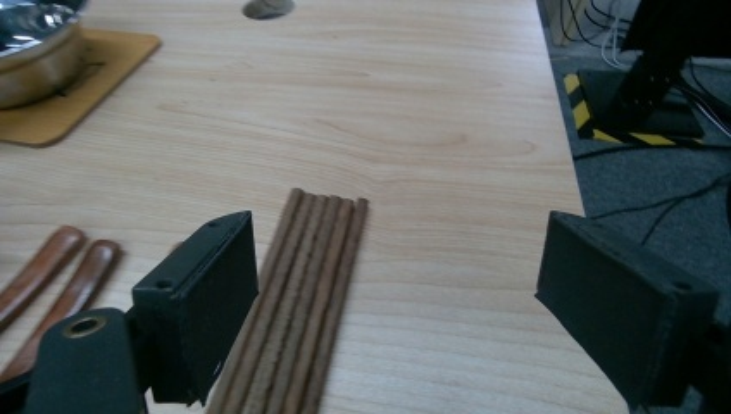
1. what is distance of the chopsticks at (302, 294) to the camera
~16.8 cm.
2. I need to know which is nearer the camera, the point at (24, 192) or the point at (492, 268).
The point at (492, 268).
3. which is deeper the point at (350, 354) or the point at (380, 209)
The point at (380, 209).
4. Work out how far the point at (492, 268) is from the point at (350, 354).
~7.9 cm.
